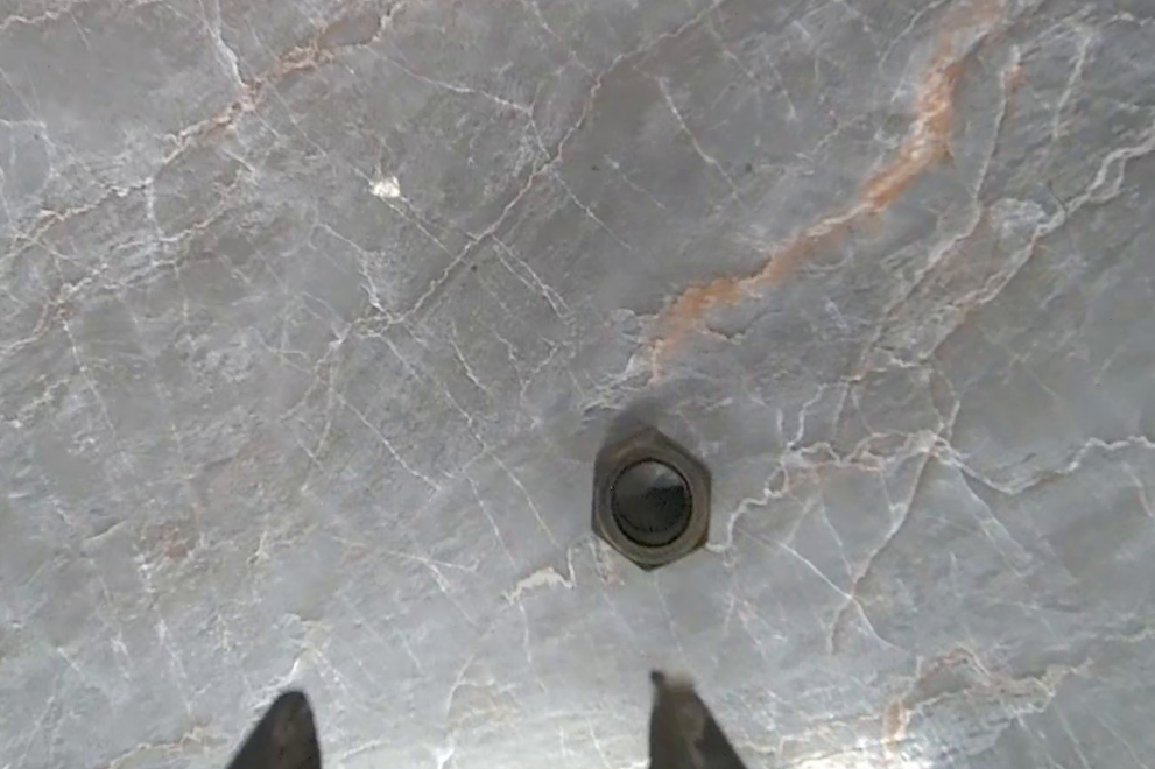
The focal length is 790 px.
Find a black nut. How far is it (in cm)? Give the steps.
Position in the image: (649, 478)
Endpoints: (593, 495), (709, 501)
Span in pixels = √((709 - 593)² + (501 - 495)²) = 116 px
Real span ≈ 2.3 cm
Depth = focal length · real span / span in pixels = 790 · 2.3 / 116 = 15.7 cm
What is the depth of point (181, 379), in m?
0.19
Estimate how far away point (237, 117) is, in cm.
19.5
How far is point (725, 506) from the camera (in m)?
0.17
